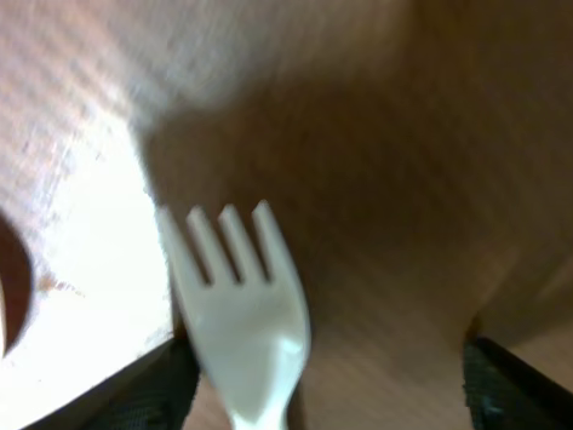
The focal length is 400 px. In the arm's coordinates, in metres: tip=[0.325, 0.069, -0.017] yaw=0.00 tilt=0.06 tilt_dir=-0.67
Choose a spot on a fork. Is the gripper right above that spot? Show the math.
Fork: pixel (245, 314)
Where the gripper would land: (321, 357)
Error right in the image ≈ -0.017 m
Error up in the image ≈ 0.016 m
Image right, in the arm's axes = (cos(yaw), sin(yaw)) = (cos(0.00), sin(0.00)) = (1.000, 0.000)
Image up, in the arm's axes = (-sin(yaw), cos(yaw)) = (0.000, 1.000)
Move = error right × image right + error up × image up = -0.017 × (1.000, 0.000) + 0.016 × (0.000, 1.000) = (-0.017, 0.016) m
Target = tip + move = (0.325, 0.069) + (-0.017, 0.016) = (0.308, 0.085) m
Length of the move = √((-0.017)² + 0.016²) = 0.023 m
Lined up (within 0.02 m)? 0.023 ≥ 0.02, so no
